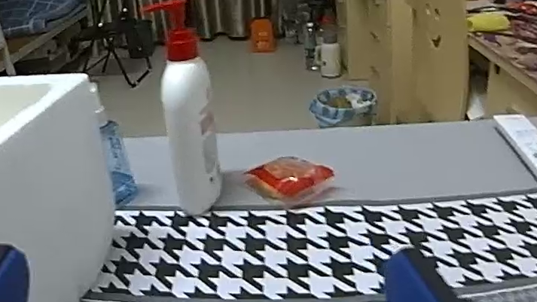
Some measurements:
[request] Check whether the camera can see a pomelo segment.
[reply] No.
[request] longest dimension the red snack packet
(Unit: m) Number only.
[reply] 0.080
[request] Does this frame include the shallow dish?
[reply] No.
